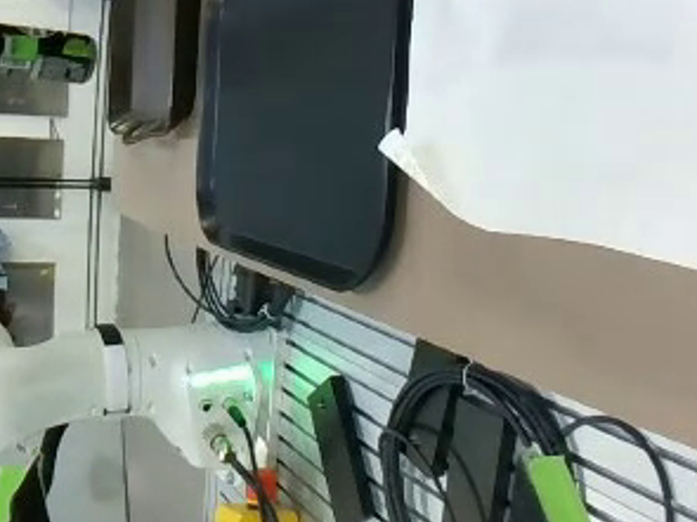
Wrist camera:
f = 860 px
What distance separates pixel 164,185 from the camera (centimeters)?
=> Roughly 92.7 cm from the viewpoint.
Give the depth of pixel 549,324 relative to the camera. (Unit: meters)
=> Somewhere near 0.402 m.
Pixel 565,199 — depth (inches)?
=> Its depth is about 14.1 in.
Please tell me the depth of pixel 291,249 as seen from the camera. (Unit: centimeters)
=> Maybe 64.6 cm.
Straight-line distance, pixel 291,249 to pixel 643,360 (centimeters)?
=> approx 34.5 cm
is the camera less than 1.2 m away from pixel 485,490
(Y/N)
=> Y
